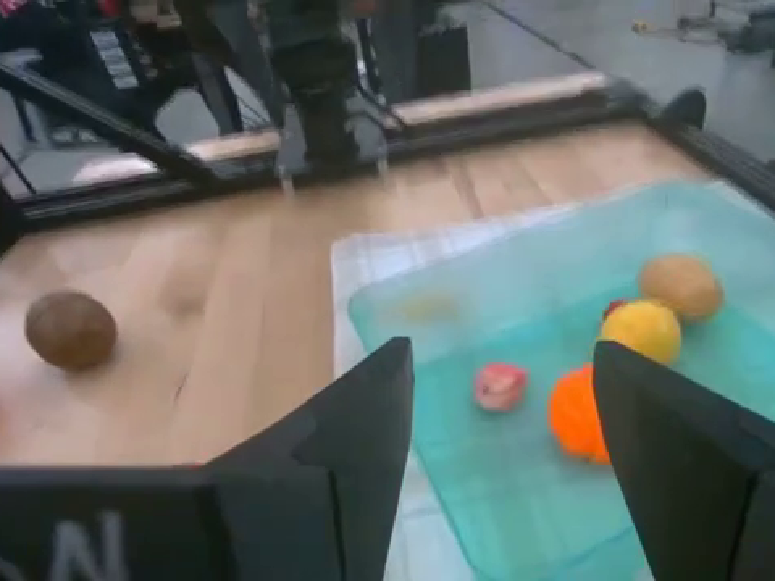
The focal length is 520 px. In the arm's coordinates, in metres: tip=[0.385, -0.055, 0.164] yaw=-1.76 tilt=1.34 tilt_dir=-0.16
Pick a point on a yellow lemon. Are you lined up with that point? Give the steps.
Yellow lemon: at (641, 325)
Going straight down, the gripper lands: below the image
Offset right in the image: about 0.085 m
Offset up in the image: about 0.156 m
Image right, in the arm's axes = (cos(yaw), sin(yaw)) = (cos(-1.76), sin(-1.76)) = (-0.188, -0.982)
Image up, in the arm's axes = (-sin(yaw), cos(yaw)) = (0.982, -0.188)
Move = offset right * image right + offset up * image up = 0.085 * (-0.188, -0.982) + 0.156 * (0.982, -0.188) = (0.137, -0.113) m
Target = tip + move = (0.385, -0.055) + (0.137, -0.113) = (0.522, -0.168) m
Distance to move = sqrt(0.137^2 + (-0.113)^2) = 0.178 m
Lined up (within 0.02 m)? 0.178 >= 0.02, so no
